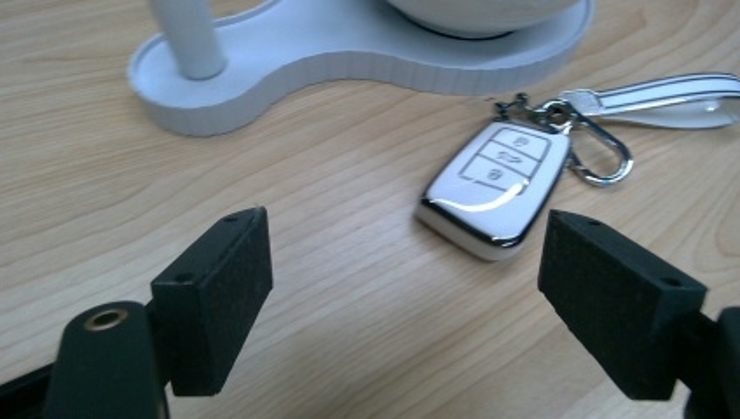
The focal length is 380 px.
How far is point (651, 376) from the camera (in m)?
0.064
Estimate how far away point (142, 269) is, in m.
0.129
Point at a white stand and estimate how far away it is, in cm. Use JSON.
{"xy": [212, 74], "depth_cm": 15.9}
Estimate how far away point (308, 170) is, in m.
0.155
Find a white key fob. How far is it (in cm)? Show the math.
Pixel: (484, 198)
Edge pixels: (454, 157), (541, 206)
Span in the image = sqrt((541 - 454)^2 + (206 - 157)^2) = 100 px
True span: about 3.6 cm
Depth = focal length * true span / span in the image = 380 * 3.6 / 100 = 13.7 cm
